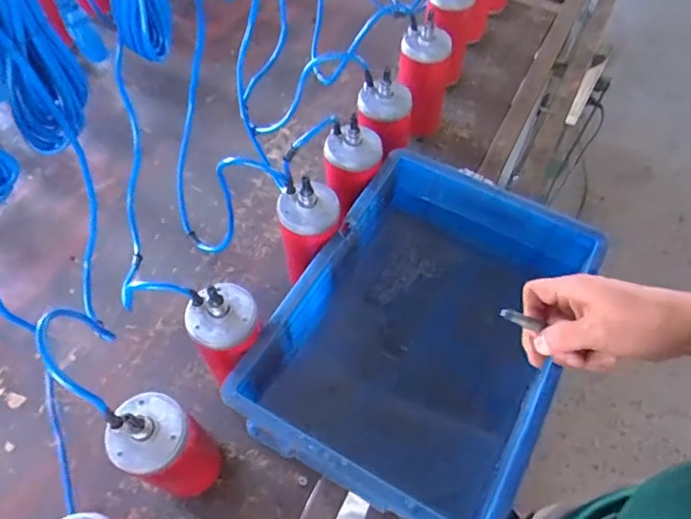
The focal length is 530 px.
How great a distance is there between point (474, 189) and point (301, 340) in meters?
0.293

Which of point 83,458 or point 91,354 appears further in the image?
point 91,354

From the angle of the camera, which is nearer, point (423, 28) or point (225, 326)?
point (225, 326)

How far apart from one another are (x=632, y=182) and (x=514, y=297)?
125.7 cm

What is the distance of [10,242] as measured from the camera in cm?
80.7

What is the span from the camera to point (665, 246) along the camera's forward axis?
164.1 centimetres

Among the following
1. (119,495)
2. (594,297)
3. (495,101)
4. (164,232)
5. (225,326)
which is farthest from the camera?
(495,101)

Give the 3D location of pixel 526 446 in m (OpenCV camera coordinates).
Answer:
(0.178, 0.184, 0.523)

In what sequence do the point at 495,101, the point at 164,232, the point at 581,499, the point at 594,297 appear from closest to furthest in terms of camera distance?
the point at 594,297
the point at 164,232
the point at 495,101
the point at 581,499

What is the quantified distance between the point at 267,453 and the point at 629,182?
5.214 ft

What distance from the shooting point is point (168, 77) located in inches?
38.02

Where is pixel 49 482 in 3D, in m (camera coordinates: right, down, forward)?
(-0.357, 0.269, 0.639)

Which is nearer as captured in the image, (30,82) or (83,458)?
(30,82)

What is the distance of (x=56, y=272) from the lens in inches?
30.57

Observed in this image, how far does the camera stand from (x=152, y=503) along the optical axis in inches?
24.46

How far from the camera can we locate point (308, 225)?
24.41 inches

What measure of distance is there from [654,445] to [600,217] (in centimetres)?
70.7

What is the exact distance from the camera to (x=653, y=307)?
0.431 metres

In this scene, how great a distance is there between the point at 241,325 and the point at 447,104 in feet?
1.971

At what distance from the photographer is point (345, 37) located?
114.2cm

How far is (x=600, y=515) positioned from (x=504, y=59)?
0.855 meters

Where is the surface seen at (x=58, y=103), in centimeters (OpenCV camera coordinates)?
(-26.9, -14.7, 49.9)

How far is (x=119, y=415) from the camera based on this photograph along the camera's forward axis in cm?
49.1
